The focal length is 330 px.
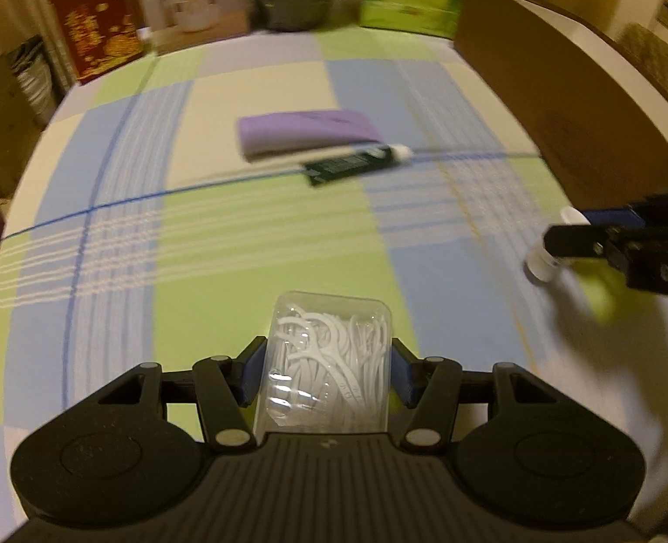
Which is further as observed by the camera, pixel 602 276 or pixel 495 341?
pixel 602 276

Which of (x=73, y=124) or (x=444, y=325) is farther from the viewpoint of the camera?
(x=73, y=124)

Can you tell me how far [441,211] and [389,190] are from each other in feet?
0.132

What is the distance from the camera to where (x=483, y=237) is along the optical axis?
211mm

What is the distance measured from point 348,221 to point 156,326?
13.8 centimetres

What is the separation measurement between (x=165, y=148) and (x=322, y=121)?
13.6 cm

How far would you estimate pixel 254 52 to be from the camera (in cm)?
31.8

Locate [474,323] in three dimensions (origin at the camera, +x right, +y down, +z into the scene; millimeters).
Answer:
(84, 31, 181)

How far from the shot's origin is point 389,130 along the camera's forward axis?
25.6cm

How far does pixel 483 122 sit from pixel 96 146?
15.16 inches

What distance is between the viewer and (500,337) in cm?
17.7

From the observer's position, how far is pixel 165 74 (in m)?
0.299

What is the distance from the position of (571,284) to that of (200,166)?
297 millimetres

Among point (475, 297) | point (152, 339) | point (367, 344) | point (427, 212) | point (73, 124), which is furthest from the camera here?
point (73, 124)

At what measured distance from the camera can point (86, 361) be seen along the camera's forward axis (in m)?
0.154

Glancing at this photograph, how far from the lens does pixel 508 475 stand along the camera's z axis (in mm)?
46

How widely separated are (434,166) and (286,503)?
0.811ft

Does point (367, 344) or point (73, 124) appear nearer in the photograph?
point (367, 344)

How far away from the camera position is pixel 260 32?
348 millimetres

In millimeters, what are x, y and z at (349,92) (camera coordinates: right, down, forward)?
(15, -172, 281)

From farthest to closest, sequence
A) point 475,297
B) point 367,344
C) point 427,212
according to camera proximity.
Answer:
point 427,212 → point 475,297 → point 367,344

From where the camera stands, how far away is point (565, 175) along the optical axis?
0.234 meters

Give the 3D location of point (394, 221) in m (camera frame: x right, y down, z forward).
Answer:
(0.041, -0.033, 0.213)
